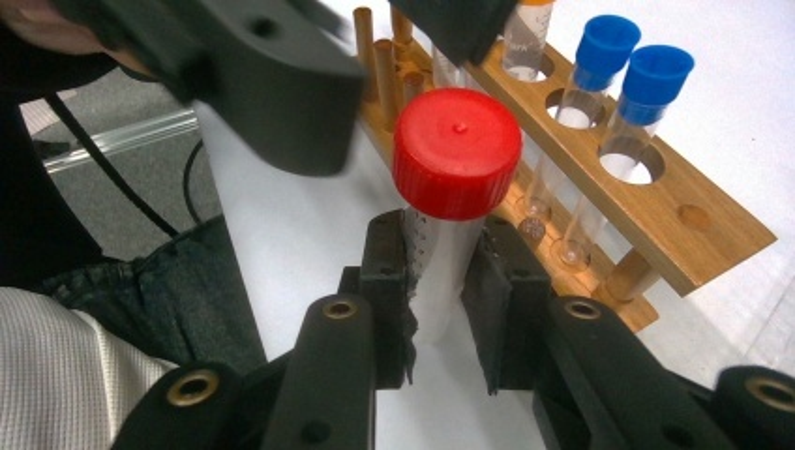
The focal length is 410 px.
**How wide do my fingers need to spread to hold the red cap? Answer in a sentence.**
Width-wise, the red cap comes in at 1.6 cm.

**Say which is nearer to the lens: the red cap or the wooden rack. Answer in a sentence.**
In the comparison between the red cap and the wooden rack, the closer to the camera is the red cap.

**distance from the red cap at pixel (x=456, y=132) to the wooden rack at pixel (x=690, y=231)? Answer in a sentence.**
The Euclidean distance from the red cap at pixel (x=456, y=132) to the wooden rack at pixel (x=690, y=231) measures 11.4 cm.

